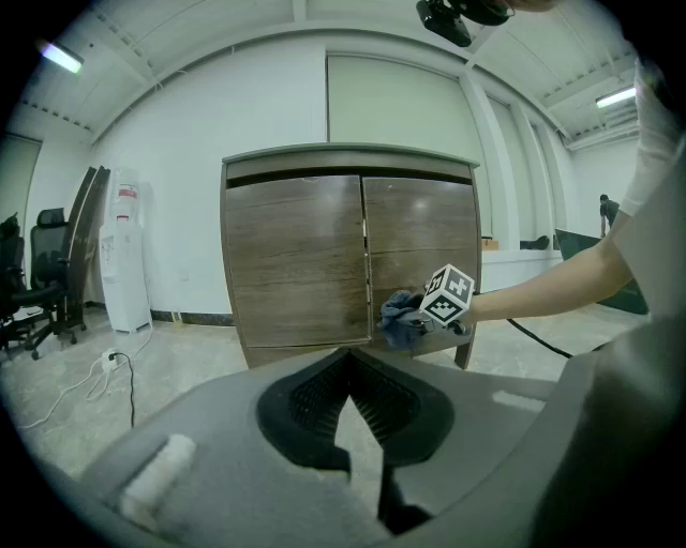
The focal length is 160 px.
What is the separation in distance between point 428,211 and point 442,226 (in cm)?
5.9

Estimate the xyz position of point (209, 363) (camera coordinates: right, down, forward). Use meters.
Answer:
(-0.612, 0.422, 0.547)

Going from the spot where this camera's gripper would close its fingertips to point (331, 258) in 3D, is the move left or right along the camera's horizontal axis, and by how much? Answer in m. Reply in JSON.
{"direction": "left", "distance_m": 0.039}

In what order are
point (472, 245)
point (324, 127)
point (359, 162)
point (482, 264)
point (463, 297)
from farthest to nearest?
point (482, 264) → point (324, 127) → point (472, 245) → point (359, 162) → point (463, 297)

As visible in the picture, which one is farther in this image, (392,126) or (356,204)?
(392,126)

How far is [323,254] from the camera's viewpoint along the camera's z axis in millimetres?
392

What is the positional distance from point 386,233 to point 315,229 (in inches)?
6.99

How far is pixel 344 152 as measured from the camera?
0.362 m

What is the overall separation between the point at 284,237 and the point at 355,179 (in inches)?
9.05

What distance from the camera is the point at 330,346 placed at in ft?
1.394

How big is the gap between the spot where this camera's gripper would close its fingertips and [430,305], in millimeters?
223

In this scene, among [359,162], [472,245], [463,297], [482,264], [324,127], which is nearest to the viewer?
[463,297]

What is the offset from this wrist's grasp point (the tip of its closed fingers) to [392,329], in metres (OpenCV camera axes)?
(0.116, 0.096, 0.280)

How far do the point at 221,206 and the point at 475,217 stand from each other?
0.734 metres

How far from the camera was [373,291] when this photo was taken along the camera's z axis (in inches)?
16.24

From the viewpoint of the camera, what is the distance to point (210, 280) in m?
0.868

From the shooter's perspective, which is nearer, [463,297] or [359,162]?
[463,297]

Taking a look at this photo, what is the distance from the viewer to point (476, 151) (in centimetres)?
106.7

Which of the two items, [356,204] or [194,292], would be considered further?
[194,292]

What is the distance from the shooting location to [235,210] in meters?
0.354

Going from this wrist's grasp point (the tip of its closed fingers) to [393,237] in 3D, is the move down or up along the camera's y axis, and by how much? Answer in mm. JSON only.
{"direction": "up", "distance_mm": 141}

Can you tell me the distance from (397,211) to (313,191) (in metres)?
0.218

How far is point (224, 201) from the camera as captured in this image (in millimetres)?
348

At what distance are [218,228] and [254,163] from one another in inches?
28.64

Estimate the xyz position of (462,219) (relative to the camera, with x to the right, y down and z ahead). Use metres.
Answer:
(0.352, -0.152, 0.407)

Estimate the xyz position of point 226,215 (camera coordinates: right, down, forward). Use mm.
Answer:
(-305, -144, 353)

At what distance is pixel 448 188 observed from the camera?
0.394 meters
